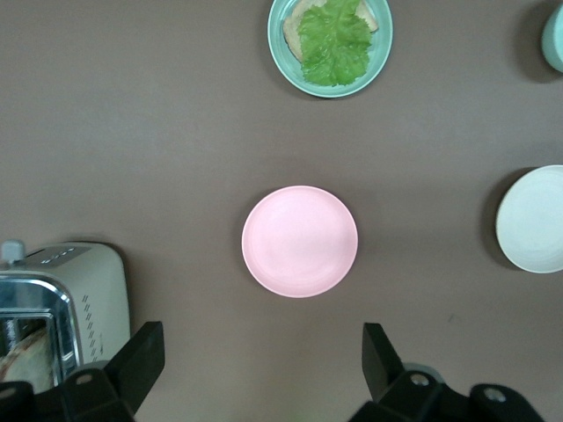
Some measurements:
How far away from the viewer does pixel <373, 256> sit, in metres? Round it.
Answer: ~0.62 metres
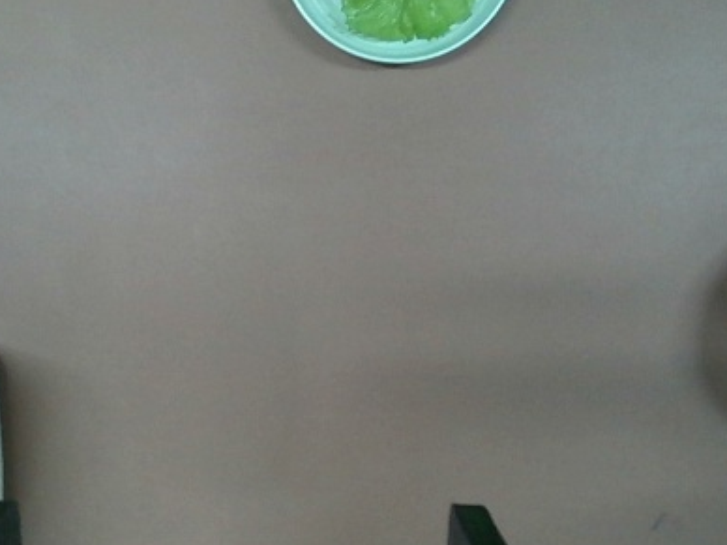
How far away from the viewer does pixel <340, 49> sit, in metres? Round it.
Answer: ~0.62 metres
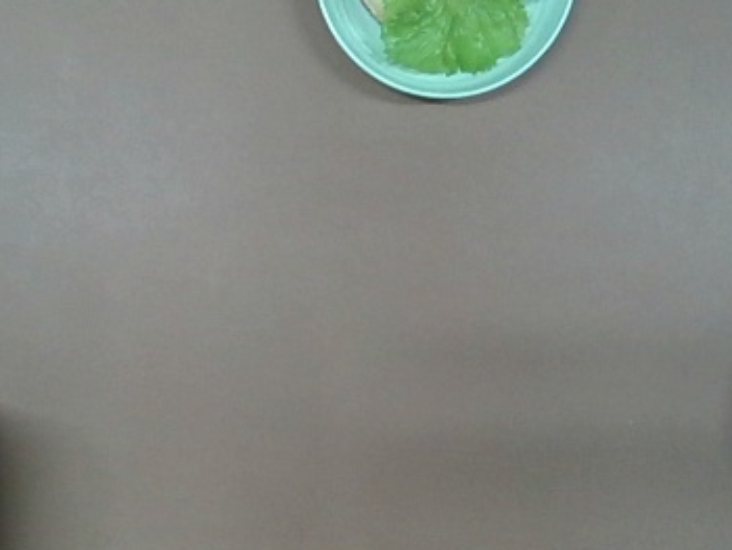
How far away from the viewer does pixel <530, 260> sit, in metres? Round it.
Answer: ~0.66 metres
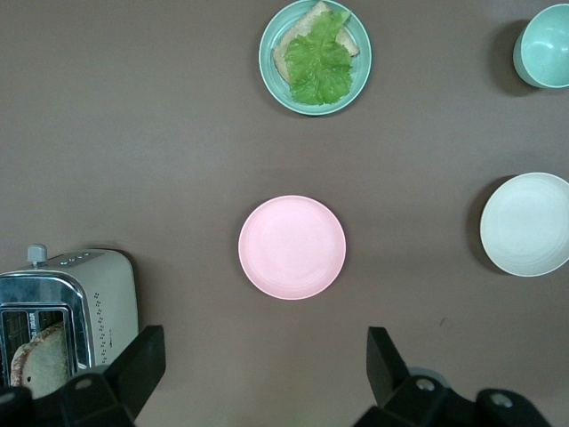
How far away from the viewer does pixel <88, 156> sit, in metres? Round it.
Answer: ~0.64 metres
